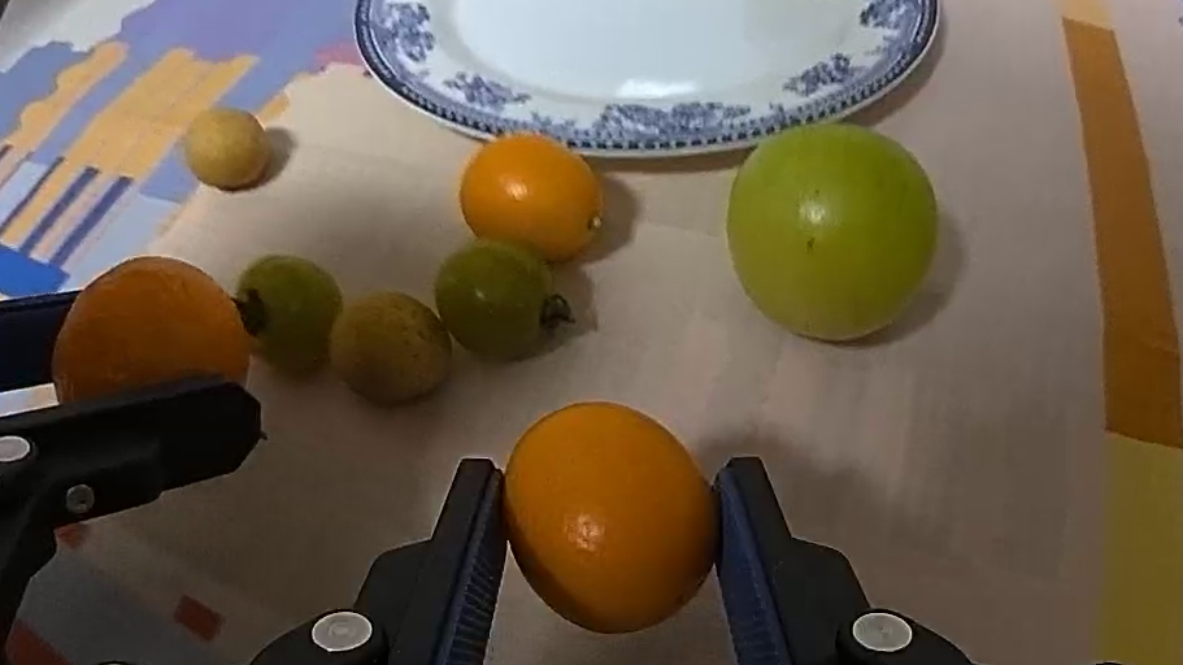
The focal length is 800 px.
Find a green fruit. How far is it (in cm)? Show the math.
Pixel: (831, 212)
Edges: (795, 331), (863, 128)
Apparent span = √((863 − 795)² + (331 − 128)²) = 214 px
Real span ≈ 4.7 cm
Distance = focal length × real span / apparent span = 800 × 4.7 / 214 = 17.6 cm
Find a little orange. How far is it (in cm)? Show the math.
Pixel: (608, 505)
Edges: (521, 567), (694, 464)
Apparent span = √((694 − 521)² + (567 − 464)²) = 201 px
Real span ≈ 2.8 cm
Distance = focal length × real span / apparent span = 800 × 2.8 / 201 = 11.1 cm
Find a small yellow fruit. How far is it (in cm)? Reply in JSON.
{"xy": [225, 142], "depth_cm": 23.1}
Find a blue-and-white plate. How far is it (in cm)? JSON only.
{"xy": [651, 37], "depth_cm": 27.3}
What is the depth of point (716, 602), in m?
0.15
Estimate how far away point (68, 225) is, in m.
0.24
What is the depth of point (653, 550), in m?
0.10
